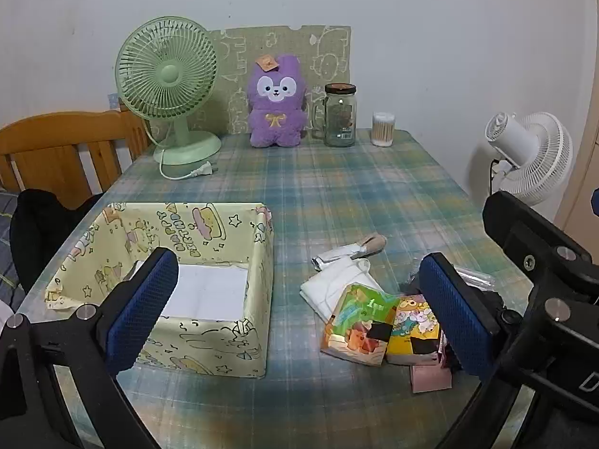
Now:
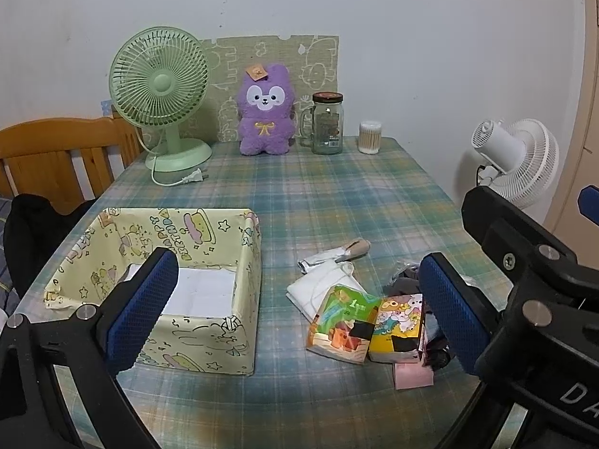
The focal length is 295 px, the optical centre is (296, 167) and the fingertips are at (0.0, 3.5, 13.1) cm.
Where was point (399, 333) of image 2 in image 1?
[417, 334]
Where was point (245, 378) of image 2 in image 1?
[256, 381]
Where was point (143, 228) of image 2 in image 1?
[150, 223]
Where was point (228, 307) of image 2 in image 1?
[240, 306]
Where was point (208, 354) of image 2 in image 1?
[217, 357]
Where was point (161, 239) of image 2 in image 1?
[169, 235]
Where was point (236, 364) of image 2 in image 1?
[246, 367]
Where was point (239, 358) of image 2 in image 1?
[250, 362]
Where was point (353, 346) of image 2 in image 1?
[370, 347]
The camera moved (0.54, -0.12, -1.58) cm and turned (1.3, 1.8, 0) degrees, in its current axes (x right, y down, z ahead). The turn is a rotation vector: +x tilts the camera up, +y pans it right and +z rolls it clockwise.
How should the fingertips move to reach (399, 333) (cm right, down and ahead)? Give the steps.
In image 1: (417, 334)
Lens distortion: too large to triangulate
Depth ≈ 23.5 cm
Right of the camera ≈ 9.7 cm
Down from the camera ≈ 15.8 cm
Offset = (right, down, depth) − fingertips = (9.7, 15.8, 23.5) − (0.0, 3.5, 13.1) = (9.7, 12.3, 10.4) cm
Would the fingertips close on that exact spot? no
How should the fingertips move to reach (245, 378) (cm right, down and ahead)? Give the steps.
In image 1: (256, 381)
Lens distortion: too large to triangulate
Depth ≈ 22.6 cm
Right of the camera ≈ -4.9 cm
Down from the camera ≈ 20.2 cm
Offset = (right, down, depth) − fingertips = (-4.9, 20.2, 22.6) − (0.0, 3.5, 13.1) = (-4.9, 16.7, 9.5) cm
Would the fingertips close on that exact spot? no
